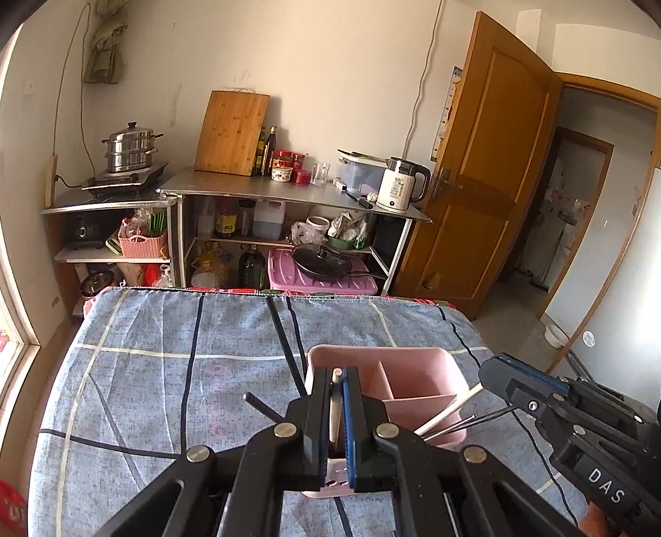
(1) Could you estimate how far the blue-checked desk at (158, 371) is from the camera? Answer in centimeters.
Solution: ~31.4 cm.
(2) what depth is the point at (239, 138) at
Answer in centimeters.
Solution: ~127.2 cm.
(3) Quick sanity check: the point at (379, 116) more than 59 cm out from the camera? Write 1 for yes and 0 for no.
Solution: 1
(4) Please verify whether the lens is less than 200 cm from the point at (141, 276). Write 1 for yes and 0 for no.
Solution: 1
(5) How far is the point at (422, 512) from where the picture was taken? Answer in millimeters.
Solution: ~42 mm.
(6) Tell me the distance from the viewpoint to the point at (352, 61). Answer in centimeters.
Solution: ~123.3 cm.
